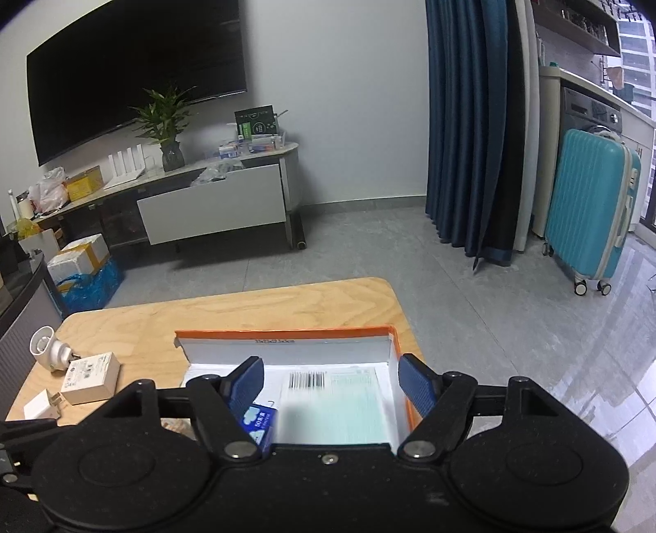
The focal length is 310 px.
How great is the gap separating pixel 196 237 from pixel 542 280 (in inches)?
62.75

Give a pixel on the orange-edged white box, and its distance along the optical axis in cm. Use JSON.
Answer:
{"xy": [287, 334], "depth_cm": 26.7}

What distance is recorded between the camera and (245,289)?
3.492 feet

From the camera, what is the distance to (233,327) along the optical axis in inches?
13.64

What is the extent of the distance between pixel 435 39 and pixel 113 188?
1.55 metres

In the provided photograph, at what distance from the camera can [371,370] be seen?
0.27m

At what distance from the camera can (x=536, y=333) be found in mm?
755

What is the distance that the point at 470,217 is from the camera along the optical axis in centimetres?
103.3

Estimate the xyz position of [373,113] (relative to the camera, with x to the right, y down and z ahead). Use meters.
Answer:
(0.204, -0.820, 1.261)

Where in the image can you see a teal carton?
(349, 414)

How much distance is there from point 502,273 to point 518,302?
17.5 cm

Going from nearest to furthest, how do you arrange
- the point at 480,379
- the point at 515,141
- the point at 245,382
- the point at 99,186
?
the point at 245,382 < the point at 480,379 < the point at 515,141 < the point at 99,186

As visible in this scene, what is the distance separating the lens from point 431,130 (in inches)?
47.42

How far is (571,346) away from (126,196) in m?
1.74

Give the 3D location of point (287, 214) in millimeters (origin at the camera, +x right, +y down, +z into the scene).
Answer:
(-157, -272, 1105)

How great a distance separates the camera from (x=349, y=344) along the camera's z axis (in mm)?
270

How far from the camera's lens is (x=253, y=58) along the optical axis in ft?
3.47

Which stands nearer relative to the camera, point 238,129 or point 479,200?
point 479,200

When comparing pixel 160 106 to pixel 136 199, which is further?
pixel 136 199
